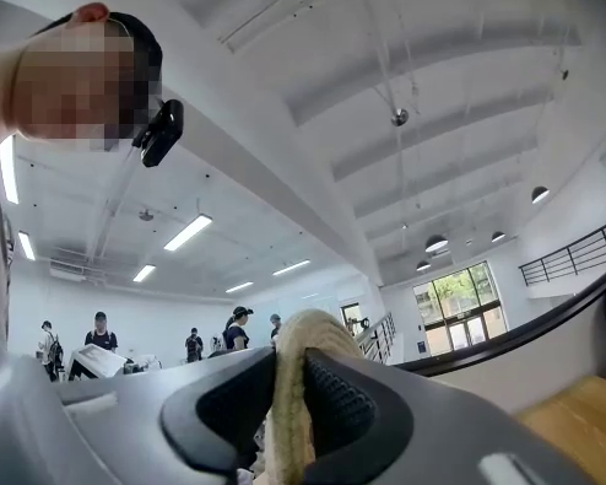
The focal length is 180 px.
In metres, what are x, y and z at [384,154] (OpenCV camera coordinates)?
(1.460, -1.597, 3.075)

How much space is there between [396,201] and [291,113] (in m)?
3.290

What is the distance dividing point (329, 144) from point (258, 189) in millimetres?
2170

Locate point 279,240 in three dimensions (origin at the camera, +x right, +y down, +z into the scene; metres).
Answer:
(-0.689, -0.077, 5.307)

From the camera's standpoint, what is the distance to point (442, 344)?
18.868 ft

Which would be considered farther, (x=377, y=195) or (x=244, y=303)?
(x=244, y=303)

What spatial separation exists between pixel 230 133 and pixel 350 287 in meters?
5.609

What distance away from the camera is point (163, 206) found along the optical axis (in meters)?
3.023

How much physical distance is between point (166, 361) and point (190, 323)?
4.889ft

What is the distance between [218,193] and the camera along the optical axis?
320.1 cm

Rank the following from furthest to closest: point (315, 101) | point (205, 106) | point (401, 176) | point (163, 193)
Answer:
point (401, 176) > point (163, 193) > point (315, 101) > point (205, 106)

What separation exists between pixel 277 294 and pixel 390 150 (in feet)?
18.228

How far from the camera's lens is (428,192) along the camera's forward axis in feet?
13.958

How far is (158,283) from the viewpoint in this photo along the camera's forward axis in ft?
15.751

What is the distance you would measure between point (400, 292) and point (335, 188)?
5624 mm

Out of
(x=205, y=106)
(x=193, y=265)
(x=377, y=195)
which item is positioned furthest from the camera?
(x=193, y=265)

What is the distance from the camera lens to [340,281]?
19.389 ft

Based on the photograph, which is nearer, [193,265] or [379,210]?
[379,210]

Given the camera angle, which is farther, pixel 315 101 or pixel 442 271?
pixel 442 271

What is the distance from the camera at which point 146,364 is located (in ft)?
7.712

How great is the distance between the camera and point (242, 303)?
262.81 inches

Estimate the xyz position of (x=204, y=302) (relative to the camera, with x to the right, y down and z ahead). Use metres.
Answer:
(-3.605, 2.153, 5.991)

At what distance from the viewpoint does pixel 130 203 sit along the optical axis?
2626mm
